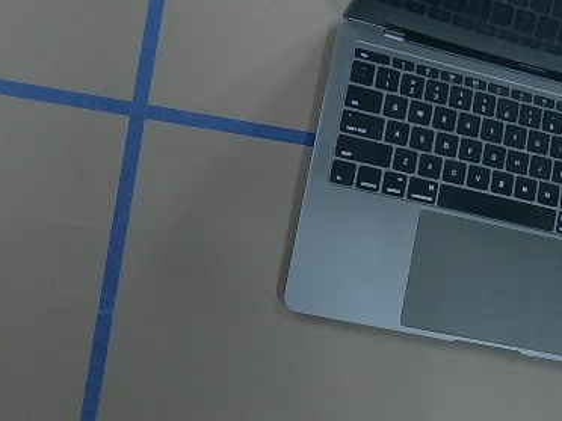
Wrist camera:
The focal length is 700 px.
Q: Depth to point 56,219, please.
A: 18.8in
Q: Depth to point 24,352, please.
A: 18.4in
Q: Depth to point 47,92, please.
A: 19.0in
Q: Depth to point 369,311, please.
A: 19.3in
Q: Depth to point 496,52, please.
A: 19.8in
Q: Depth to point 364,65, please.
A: 19.8in
